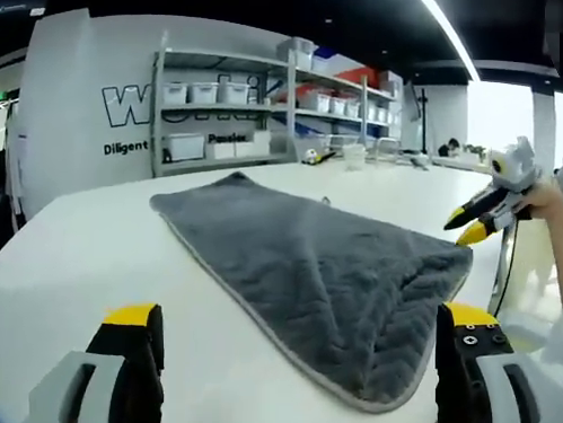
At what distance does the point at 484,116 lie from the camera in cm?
382.3

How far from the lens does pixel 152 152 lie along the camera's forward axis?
238.1 centimetres

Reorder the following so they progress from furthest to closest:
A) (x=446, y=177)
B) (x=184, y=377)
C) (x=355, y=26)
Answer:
(x=355, y=26) > (x=446, y=177) > (x=184, y=377)

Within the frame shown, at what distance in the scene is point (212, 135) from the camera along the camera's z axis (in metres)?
2.794

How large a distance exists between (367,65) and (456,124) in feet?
8.831

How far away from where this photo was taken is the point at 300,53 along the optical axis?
2592 mm

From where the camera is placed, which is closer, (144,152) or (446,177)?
(446,177)

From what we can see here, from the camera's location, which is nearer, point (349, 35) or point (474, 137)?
point (349, 35)

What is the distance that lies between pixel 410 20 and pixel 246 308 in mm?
3984

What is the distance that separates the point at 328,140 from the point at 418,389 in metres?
3.243

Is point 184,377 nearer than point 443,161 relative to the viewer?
Yes

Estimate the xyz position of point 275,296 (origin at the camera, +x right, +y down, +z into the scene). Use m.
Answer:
(-0.006, 0.085, 0.231)

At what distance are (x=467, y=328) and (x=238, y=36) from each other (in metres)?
3.591

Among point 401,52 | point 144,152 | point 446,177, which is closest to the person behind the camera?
point 446,177

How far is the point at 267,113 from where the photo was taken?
3095mm

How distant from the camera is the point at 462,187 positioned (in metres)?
0.789

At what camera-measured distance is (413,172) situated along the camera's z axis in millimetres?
1184

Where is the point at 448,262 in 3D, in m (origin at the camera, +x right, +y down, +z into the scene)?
(0.222, 0.071, 0.260)

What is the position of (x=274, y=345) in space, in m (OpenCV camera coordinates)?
(-0.007, 0.110, 0.174)

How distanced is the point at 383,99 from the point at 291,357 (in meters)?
4.963

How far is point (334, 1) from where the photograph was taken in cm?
209.0

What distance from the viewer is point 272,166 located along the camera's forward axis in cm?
133.1

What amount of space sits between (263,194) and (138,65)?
2.591 metres
